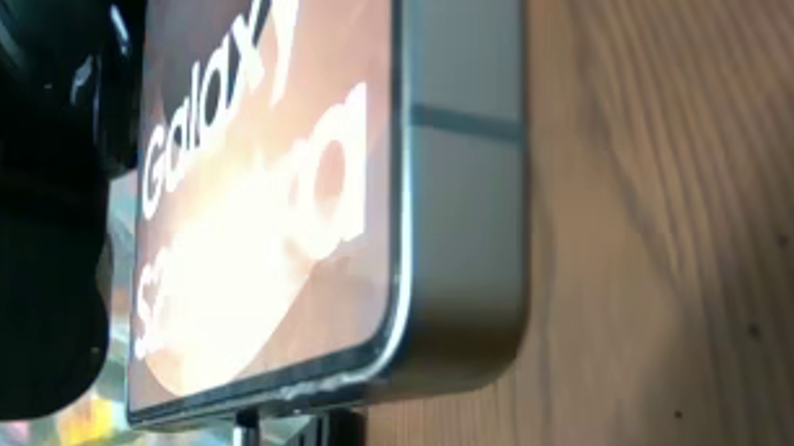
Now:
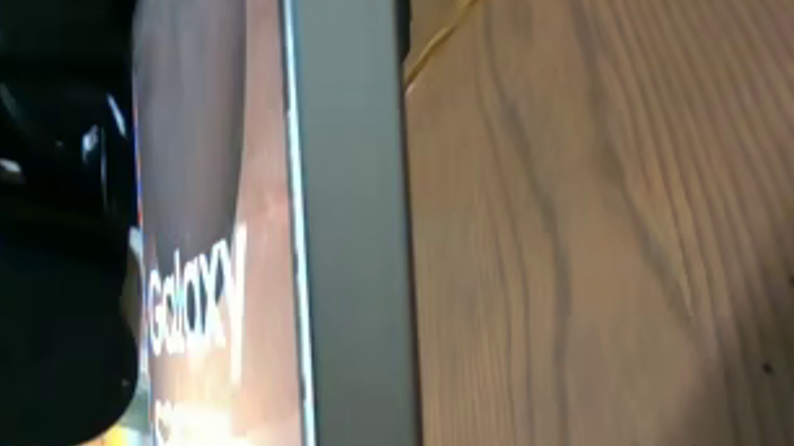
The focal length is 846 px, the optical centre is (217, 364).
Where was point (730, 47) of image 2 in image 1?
[720, 1]
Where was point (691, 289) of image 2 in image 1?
[677, 249]
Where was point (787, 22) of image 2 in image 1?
out of view
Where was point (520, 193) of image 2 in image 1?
hidden
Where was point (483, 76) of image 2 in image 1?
hidden
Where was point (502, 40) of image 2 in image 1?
hidden
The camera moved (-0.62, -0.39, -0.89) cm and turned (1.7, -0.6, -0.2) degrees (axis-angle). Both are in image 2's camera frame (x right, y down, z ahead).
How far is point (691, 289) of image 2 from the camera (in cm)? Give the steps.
Match in image 1: (677, 249)
Lens distortion: small
Without the rotation = (677, 249) rotated by (-1.7, 0.6, 0.2) degrees = (687, 276)
Parallax in y = 276 − 289 = -13 px
Pixels from centre = 276 − 364 = -88 px
Depth = (focal length × move down − pixels from centre × move ahead) ÷ parallax = (846 × (-0.39) − (-88) × (-0.89)) ÷ (-13) = (-329.94 − 78.32) ÷ (-13) = -408.26 ÷ (-13) = 31.4 cm
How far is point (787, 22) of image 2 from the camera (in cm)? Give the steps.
Match in image 1: out of view, so can't triangulate
Depth ≈ 32.2 cm
